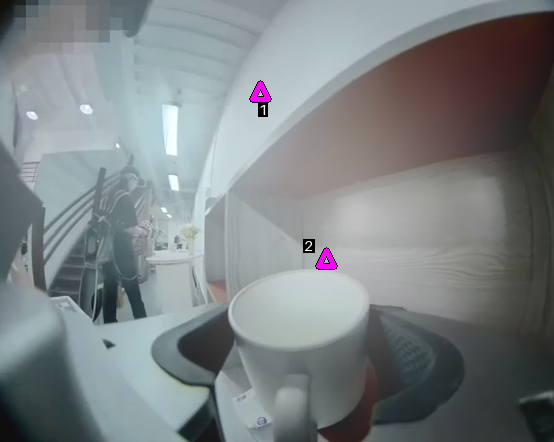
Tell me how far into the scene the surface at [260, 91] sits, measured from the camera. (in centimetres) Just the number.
58.8
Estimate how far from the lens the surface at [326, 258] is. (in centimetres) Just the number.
22.9
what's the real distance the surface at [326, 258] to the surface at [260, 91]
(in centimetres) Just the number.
74.1
